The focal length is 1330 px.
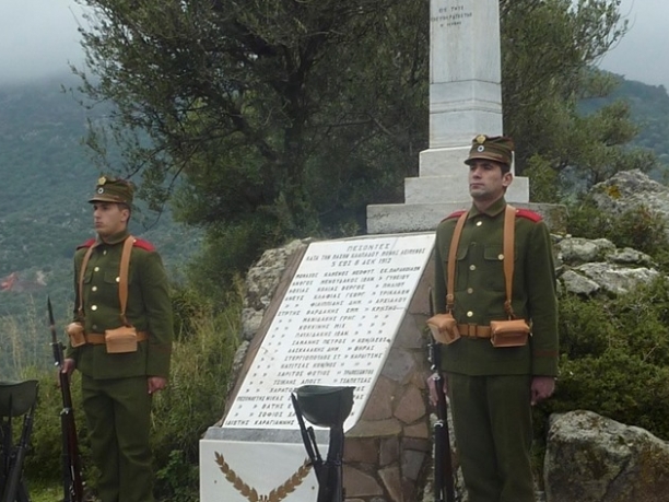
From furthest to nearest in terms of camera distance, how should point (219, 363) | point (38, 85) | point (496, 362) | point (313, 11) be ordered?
1. point (38, 85)
2. point (313, 11)
3. point (219, 363)
4. point (496, 362)

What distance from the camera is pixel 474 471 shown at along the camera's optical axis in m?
7.11

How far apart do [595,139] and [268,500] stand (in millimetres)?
13023

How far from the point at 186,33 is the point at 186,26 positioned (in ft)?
0.32

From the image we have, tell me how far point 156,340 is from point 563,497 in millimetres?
2685

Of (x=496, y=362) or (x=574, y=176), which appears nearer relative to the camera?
(x=496, y=362)

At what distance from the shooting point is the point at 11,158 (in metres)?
45.4

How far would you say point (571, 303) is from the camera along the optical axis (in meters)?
8.87

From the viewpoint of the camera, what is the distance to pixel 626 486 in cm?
759

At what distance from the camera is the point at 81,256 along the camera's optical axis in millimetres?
8757

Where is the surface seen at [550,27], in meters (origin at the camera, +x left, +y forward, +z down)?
(-2.86, 17.52, -2.95)

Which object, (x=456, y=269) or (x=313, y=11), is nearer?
(x=456, y=269)

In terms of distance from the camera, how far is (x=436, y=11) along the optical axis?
35.1 feet

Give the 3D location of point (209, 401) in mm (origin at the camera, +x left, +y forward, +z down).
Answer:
(998, 10567, 1203)

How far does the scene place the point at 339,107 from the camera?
17.3 meters

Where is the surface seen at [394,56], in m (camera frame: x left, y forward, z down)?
(-0.77, 17.01, -2.50)

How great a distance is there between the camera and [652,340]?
8.65 metres

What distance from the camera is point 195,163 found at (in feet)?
58.2

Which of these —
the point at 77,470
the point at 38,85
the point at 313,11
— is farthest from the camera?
the point at 38,85

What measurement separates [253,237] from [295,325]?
745 centimetres

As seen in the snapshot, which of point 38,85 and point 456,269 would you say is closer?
point 456,269

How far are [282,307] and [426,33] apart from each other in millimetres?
8049

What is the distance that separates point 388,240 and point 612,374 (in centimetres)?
219
